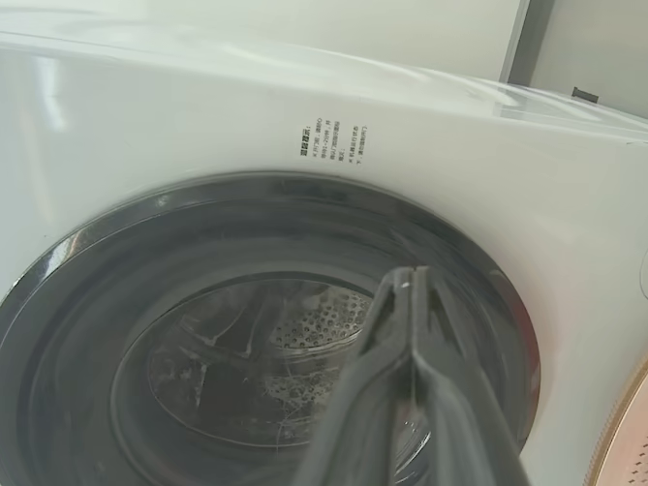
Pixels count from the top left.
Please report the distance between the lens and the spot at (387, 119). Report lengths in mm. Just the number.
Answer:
366
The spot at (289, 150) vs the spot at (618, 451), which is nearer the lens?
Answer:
spot at (289, 150)
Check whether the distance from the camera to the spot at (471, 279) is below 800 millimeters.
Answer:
yes
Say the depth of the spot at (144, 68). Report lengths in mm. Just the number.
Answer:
350
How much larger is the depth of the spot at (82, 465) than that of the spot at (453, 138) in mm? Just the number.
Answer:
92
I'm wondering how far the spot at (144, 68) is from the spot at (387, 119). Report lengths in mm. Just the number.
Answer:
163
